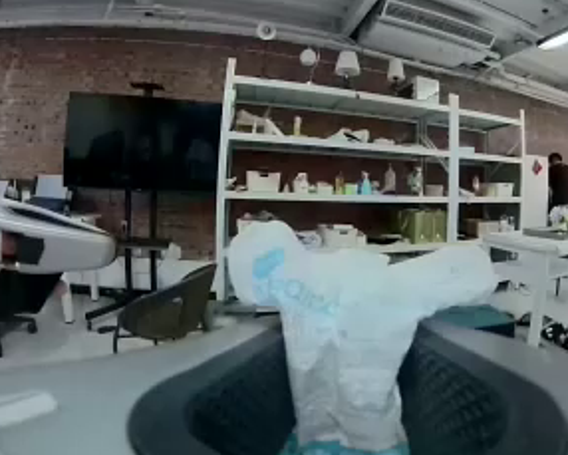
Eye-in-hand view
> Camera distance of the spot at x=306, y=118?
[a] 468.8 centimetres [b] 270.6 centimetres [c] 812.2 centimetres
[b]
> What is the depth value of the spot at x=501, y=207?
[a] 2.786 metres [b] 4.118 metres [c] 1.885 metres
[a]
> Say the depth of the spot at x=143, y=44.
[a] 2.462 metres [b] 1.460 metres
[a]
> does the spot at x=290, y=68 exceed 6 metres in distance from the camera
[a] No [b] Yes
[a]
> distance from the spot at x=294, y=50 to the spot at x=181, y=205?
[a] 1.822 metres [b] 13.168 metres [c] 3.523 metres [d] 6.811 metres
[a]
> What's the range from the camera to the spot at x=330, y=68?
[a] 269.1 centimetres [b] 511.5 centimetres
[a]
